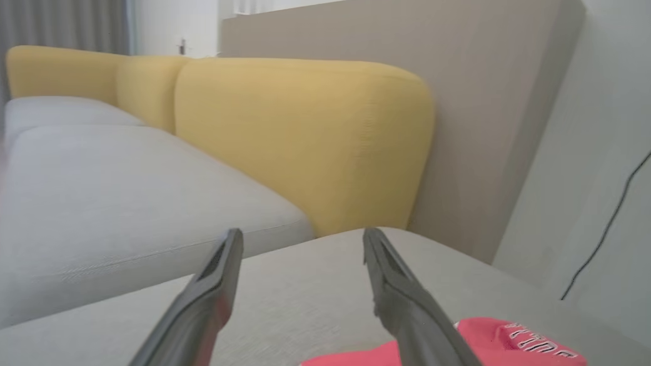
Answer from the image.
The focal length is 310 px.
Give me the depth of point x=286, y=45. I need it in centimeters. 129.1
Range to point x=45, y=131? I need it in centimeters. 97.1
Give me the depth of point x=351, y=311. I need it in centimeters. 32.3
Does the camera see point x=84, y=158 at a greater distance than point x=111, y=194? Yes.
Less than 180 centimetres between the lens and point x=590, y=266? Yes.
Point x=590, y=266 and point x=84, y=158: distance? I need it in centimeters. 138.2
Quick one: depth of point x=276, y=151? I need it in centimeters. 85.9
